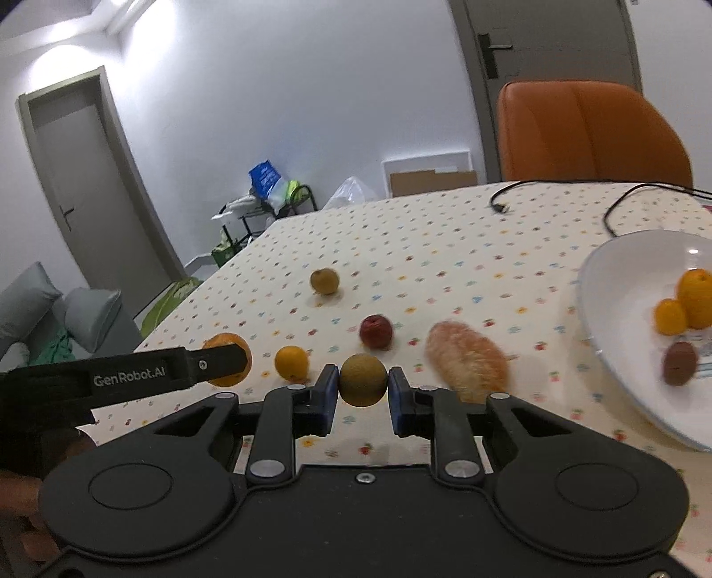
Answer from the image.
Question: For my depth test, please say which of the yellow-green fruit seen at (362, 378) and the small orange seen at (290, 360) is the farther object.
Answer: The small orange is further.

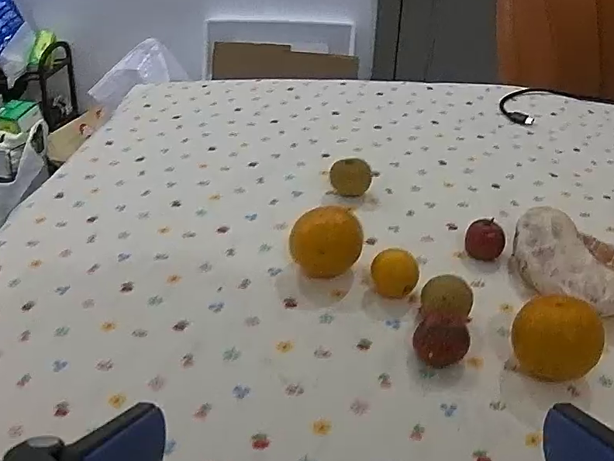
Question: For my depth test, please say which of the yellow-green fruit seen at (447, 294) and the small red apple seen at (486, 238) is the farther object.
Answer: The small red apple is further.

